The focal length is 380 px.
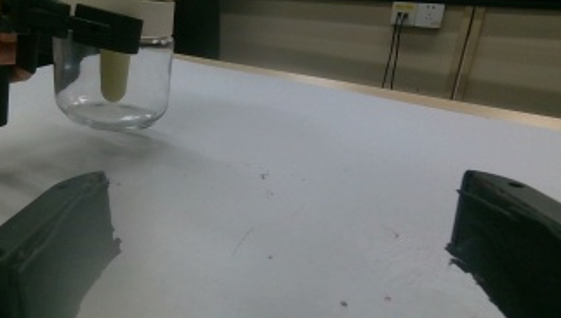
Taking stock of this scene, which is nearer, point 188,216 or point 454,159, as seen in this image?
point 188,216

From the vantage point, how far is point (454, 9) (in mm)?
1322

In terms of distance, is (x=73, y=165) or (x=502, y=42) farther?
(x=502, y=42)

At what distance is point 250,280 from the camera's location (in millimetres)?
193

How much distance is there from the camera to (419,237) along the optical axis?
0.23m

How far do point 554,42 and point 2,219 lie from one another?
1492 mm

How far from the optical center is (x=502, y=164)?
1.032ft

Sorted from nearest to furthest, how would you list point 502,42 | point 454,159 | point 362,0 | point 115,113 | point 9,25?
point 9,25 < point 115,113 < point 454,159 < point 502,42 < point 362,0

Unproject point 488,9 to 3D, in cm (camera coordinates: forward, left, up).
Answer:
(128.0, -67.0, 48.3)

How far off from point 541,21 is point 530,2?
6.7 cm

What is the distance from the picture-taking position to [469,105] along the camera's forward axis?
0.49 meters

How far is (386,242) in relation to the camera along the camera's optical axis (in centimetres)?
22.5

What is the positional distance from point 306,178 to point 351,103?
0.569 feet

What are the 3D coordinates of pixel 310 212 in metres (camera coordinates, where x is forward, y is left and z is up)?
(0.247, -0.019, -0.035)

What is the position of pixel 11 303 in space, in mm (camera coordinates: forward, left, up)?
(55, 42, -23)

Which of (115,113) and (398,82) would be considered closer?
(115,113)

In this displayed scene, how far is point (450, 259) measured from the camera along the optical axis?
21.4 centimetres

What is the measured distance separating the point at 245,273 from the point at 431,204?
0.454 feet

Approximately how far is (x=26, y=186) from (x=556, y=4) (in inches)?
57.45

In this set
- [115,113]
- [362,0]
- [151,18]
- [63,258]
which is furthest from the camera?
[362,0]

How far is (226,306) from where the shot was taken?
0.18 m

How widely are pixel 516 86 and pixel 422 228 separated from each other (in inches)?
52.25

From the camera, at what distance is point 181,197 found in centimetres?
25.6
